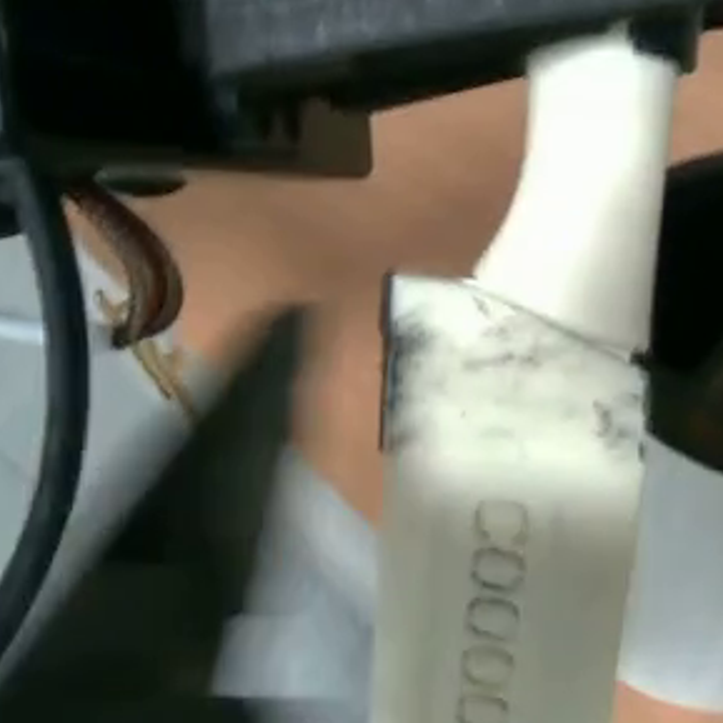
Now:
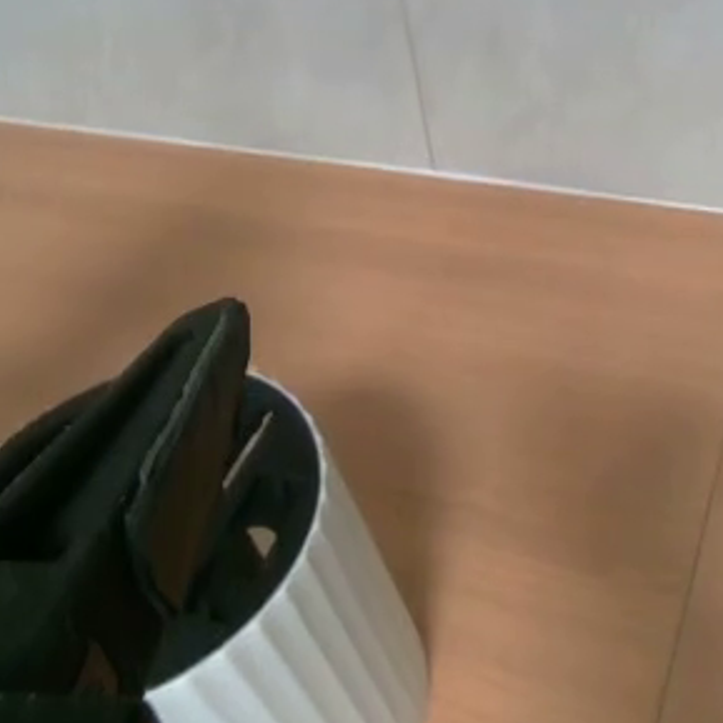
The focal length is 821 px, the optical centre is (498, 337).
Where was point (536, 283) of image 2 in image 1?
out of view
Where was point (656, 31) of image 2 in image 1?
out of view
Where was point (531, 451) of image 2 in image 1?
out of view
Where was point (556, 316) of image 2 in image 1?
out of view
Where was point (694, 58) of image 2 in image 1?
out of view
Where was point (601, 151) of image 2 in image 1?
out of view
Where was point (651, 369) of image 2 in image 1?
out of view
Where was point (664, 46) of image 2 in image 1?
out of view
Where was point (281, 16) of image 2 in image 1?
out of view
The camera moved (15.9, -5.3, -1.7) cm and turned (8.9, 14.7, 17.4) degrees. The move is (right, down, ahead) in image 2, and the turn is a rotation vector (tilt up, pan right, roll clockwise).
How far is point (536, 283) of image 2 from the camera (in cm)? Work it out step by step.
Same point in image 1: out of view, so can't triangulate
Estimated depth ≈ 66.1 cm
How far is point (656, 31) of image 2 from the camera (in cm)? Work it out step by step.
Same point in image 1: out of view, so can't triangulate
Estimated depth ≈ 57.0 cm
